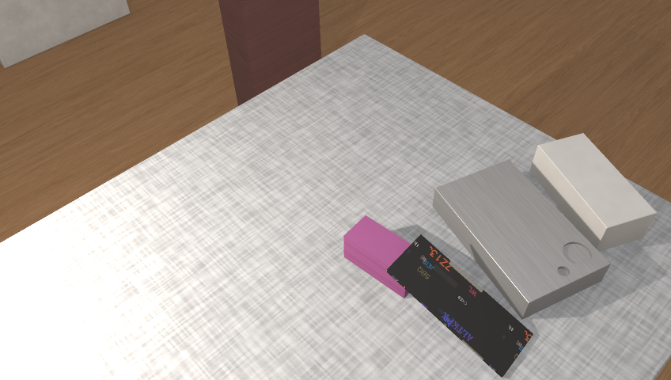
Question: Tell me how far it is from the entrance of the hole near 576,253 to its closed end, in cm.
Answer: 0.3

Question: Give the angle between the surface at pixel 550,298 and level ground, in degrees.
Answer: 90

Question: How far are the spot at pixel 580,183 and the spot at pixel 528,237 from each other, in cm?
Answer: 11.3

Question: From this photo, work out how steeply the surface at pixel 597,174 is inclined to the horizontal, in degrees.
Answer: 0

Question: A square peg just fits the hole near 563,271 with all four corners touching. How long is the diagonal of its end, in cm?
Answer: 1.4

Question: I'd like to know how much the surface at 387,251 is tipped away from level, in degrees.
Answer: 0

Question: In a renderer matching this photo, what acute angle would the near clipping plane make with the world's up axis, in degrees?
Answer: 48

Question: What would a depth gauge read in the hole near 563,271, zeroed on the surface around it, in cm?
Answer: 0.5

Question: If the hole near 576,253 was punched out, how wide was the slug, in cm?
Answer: 3.4

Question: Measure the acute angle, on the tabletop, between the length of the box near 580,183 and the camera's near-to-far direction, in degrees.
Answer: 17

